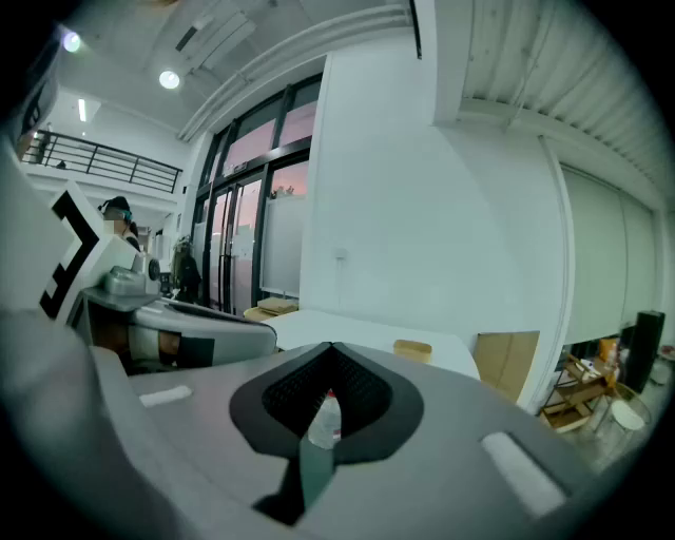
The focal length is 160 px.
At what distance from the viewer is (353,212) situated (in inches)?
48.04

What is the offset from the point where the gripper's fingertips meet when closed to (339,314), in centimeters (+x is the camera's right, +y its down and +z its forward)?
(2.0, 32.8, 116.6)

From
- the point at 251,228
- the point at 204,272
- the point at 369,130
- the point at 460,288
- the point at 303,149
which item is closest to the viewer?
the point at 460,288

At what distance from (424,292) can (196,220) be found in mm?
4506

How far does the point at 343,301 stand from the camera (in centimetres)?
126.0

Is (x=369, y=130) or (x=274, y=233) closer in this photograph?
(x=369, y=130)

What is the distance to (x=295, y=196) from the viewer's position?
184.2 centimetres

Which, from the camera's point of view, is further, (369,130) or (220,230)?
(220,230)

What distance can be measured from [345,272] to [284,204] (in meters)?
1.319

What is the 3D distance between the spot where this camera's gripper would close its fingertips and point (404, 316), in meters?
1.130

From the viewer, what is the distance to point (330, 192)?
50.84 inches

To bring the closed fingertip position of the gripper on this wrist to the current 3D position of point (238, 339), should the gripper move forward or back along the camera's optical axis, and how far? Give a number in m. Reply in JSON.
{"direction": "back", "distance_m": 0.023}

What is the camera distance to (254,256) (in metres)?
1.995

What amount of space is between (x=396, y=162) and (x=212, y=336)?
56.15 inches

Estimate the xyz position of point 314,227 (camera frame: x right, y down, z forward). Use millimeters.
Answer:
(-197, -356, 1355)

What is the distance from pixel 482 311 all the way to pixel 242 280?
281.2 cm

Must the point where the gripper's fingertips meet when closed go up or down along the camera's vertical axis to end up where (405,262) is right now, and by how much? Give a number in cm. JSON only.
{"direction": "up", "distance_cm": 9.6}

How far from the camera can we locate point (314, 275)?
136.0 centimetres

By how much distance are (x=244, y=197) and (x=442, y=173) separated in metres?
2.626

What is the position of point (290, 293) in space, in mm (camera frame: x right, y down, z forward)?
(-571, 311, 1887)

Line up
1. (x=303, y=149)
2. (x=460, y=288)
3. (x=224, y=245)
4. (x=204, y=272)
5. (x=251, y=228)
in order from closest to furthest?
(x=460, y=288), (x=303, y=149), (x=251, y=228), (x=224, y=245), (x=204, y=272)

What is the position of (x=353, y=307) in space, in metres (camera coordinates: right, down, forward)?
(0.128, 0.308, 1.226)

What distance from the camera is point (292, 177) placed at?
6.266 feet

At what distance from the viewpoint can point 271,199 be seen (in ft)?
6.584

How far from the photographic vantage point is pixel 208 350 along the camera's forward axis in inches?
2.64

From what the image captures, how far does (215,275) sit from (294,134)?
2703mm

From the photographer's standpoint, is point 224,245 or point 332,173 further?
point 224,245
